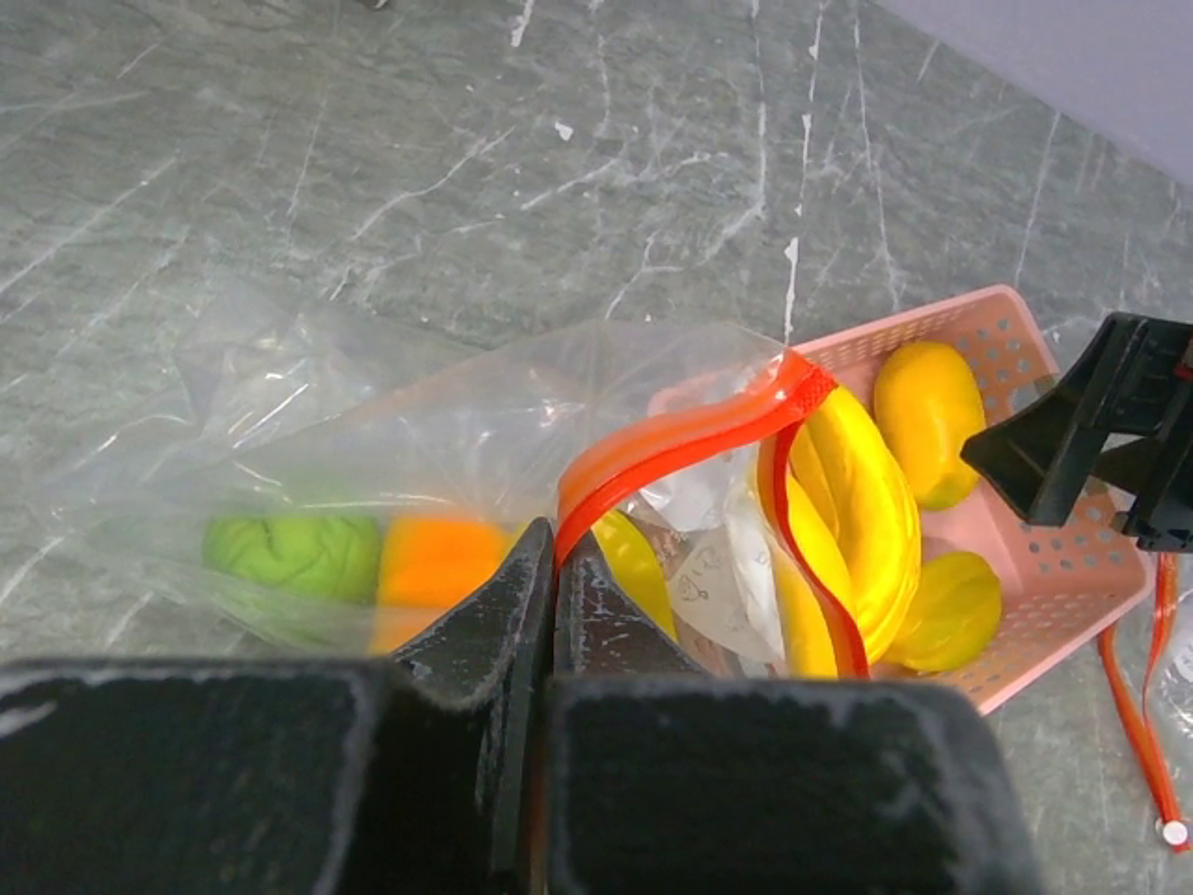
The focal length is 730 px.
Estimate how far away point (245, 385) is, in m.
0.355
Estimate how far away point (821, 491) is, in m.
0.416
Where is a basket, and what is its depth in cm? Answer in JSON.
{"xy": [1070, 578], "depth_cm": 47.8}
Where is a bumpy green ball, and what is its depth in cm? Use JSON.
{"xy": [325, 558], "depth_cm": 33.2}
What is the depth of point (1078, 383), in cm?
32.6
